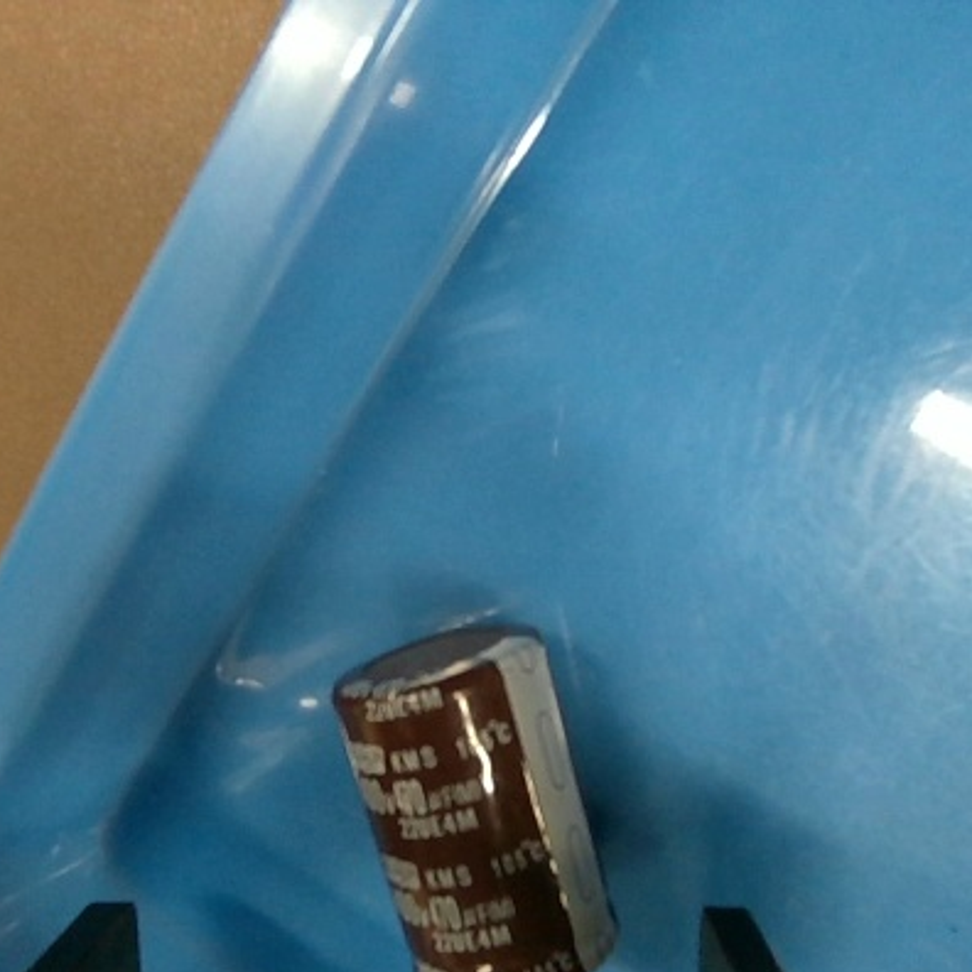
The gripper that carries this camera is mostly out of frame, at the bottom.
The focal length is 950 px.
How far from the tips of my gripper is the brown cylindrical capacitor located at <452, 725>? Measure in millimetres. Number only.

67

